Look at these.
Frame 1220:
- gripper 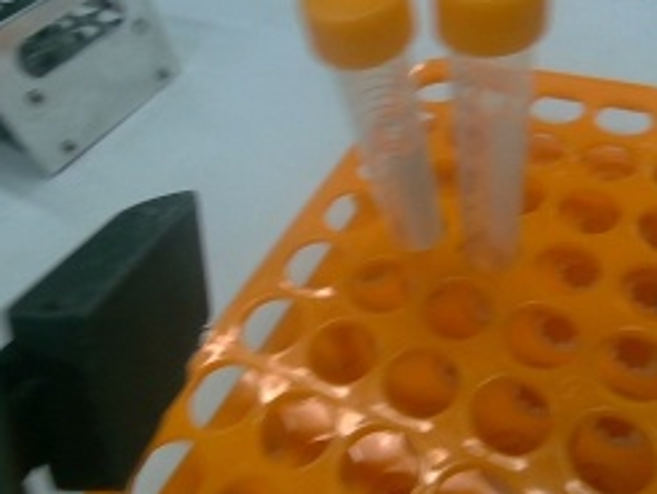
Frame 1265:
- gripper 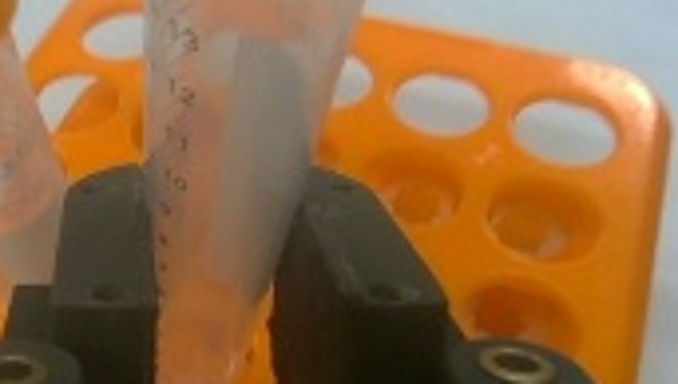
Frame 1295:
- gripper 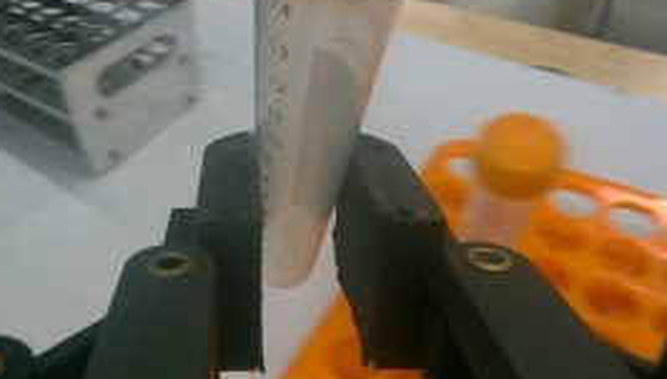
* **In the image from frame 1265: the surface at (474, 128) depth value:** 7.1 inches.
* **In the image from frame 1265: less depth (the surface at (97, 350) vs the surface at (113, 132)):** The surface at (97, 350).
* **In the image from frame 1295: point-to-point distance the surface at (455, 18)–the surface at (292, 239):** 17.8 inches.
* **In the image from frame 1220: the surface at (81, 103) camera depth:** 12.5 inches.
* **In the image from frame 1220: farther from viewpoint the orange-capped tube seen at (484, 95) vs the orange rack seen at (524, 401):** The orange rack.
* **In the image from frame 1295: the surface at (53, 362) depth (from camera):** 2.5 inches.
